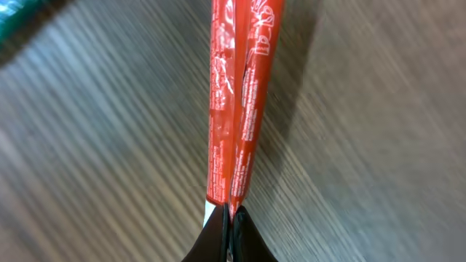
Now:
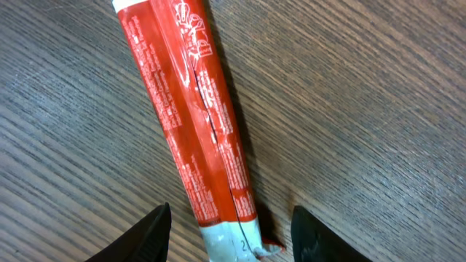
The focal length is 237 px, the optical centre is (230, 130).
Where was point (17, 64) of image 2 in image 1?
[137, 13]
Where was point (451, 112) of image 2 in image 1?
[440, 163]
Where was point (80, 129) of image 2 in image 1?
[162, 79]
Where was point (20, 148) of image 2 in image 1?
[105, 76]
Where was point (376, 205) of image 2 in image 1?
[365, 215]
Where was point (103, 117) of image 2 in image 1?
[186, 77]
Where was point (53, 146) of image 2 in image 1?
[133, 84]
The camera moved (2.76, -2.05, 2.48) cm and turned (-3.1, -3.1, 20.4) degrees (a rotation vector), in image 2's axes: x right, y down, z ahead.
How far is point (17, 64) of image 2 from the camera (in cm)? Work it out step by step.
In image 1: (137, 13)
Lens distortion: small
With the camera's turn undone = (137, 13) rotated by (3.1, 3.1, -20.4) degrees = (112, 38)
Disparity in x = 112 - 17 = 95 px
Pixels from centre = 112 - 230 = -118 px
Depth = (focal length * move right - pixels from centre * move ahead) / disparity = (237 * 2.76 - (-118) * 2.48) / 95 = (654.12 - (-292.64)) / 95 = 946.76 / 95 = 10.0 cm
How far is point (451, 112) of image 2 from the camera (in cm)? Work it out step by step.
In image 1: (440, 163)
Lens distortion: small
With the camera's turn undone = (440, 163) rotated by (3.1, 3.1, -20.4) degrees = (460, 70)
Disparity in y = 70 - 112 = -42 px
Pixels from centre = 70 - 130 = -60 px
Depth = (focal length * move down - pixels from centre * move ahead) / disparity = (237 * (-2.05) - (-60) * 2.48) / (-42) = (-485.85 - (-148.8)) / (-42) = -337.05 / (-42) = 8.0 cm
